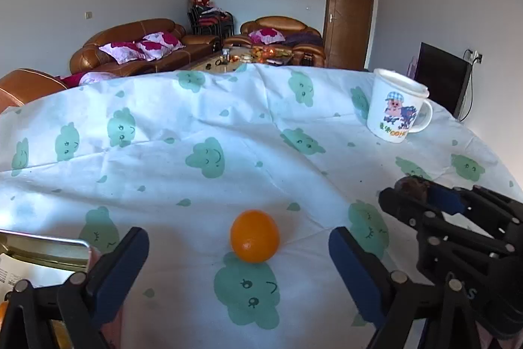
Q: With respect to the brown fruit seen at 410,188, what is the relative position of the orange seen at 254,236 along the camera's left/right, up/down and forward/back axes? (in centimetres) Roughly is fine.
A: left by 11 cm / down by 3 cm / forward by 2 cm
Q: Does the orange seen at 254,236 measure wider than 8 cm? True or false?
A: false
